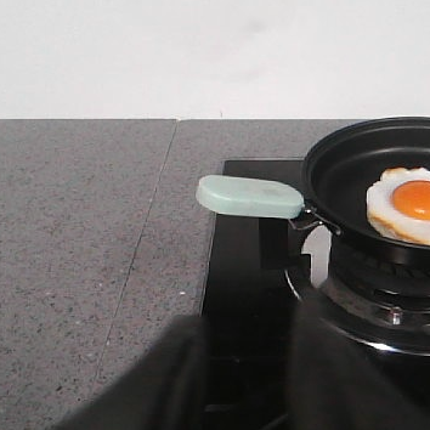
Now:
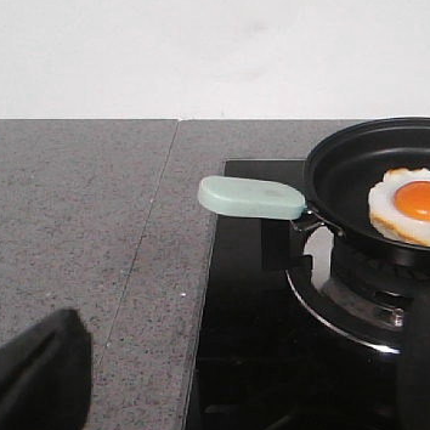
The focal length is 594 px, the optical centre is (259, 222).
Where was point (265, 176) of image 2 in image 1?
[264, 176]
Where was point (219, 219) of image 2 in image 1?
[218, 218]
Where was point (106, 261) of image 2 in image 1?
[105, 260]
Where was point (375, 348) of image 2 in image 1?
[374, 346]
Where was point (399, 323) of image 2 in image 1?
[396, 322]
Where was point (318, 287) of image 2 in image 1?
[317, 285]
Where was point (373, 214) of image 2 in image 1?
[371, 213]
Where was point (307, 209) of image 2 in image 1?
[306, 208]
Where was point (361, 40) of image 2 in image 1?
[359, 40]
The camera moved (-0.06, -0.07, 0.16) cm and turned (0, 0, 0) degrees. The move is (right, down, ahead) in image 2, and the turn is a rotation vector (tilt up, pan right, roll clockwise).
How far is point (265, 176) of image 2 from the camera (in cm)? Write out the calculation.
In image 1: (264, 176)
Lens distortion: small
With the camera's turn undone = (264, 176) rotated by (0, 0, 0) degrees = (264, 176)
Disparity in x = 264 - 265 = -1 px, too small to triangulate
Depth ~ 56.2 cm
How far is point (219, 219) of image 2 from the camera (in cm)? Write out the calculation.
In image 1: (218, 218)
Lens distortion: small
With the camera's turn undone = (218, 218) rotated by (0, 0, 0) degrees = (218, 218)
Disparity in x = 218 - 219 = -1 px, too small to triangulate
Depth ~ 50.5 cm
